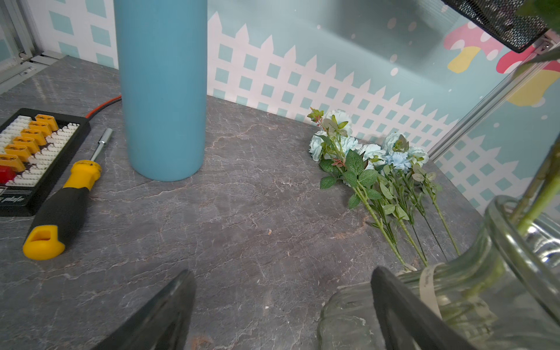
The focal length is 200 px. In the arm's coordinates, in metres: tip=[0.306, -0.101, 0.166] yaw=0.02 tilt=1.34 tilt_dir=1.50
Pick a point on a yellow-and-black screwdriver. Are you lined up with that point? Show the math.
Yellow-and-black screwdriver: pixel (57, 224)
Where the gripper would land if lowered straight down: (226, 345)
Gap right in the picture ≈ -0.177 m
Gap up in the picture ≈ 0.067 m
Picture right, in the arm's axes = (cos(yaw), sin(yaw)) = (cos(0.02), sin(0.02)) = (1.000, 0.020)
Picture up, in the arm's axes = (-sin(yaw), cos(yaw)) = (-0.020, 1.000)
Move = gap right × picture right + gap up × picture up = -0.177 × (1.000, 0.020) + 0.067 × (-0.020, 1.000) = (-0.178, 0.063) m
Target = tip + move = (0.306, -0.101) + (-0.178, 0.063) = (0.128, -0.038) m
Distance to move = √((-0.178)² + 0.063²) = 0.189 m
Lined up (within 0.02 m)? 0.189 ≥ 0.02, so no
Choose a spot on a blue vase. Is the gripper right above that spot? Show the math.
Blue vase: pixel (162, 28)
Where the gripper would land if lowered straight down: (226, 345)
Gap right in the picture ≈ -0.123 m
Gap up in the picture ≈ 0.159 m
Picture right, in the arm's axes = (cos(yaw), sin(yaw)) = (cos(0.02), sin(0.02)) = (1.000, 0.020)
Picture up, in the arm's axes = (-sin(yaw), cos(yaw)) = (-0.020, 1.000)
Move = gap right × picture right + gap up × picture up = -0.123 × (1.000, 0.020) + 0.159 × (-0.020, 1.000) = (-0.126, 0.157) m
Target = tip + move = (0.306, -0.101) + (-0.126, 0.157) = (0.180, 0.056) m
Distance to move = √((-0.126)² + 0.157²) = 0.201 m
Lined up (within 0.02 m)? 0.201 ≥ 0.02, so no
